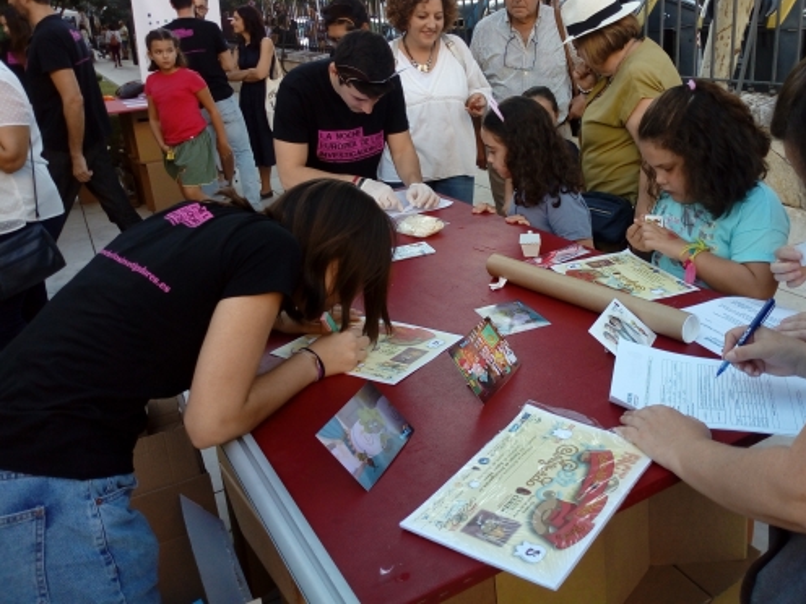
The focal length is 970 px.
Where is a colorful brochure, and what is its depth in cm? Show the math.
Pixel: (533, 496)
Edge pixels: (420, 534), (637, 450)
Apparent span = √((637 - 420)² + (534 - 450)²) = 233 px
Actual span ≈ 25.8 cm
Depth = focal length · actual span / apparent span = 970 · 25.8 / 233 = 107.4 cm
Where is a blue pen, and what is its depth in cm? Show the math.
Pixel: (751, 330)
Edge pixels: (715, 377), (774, 301)
Apparent span = √((774 - 715)² + (377 - 301)²) = 96 px
Actual span ≈ 12.5 cm
Depth = focal length · actual span / apparent span = 970 · 12.5 / 96 = 126.3 cm
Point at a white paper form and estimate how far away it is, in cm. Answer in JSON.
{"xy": [715, 392], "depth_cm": 124.1}
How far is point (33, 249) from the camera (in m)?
1.788
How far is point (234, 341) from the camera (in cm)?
116.7
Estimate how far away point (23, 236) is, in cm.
179.0
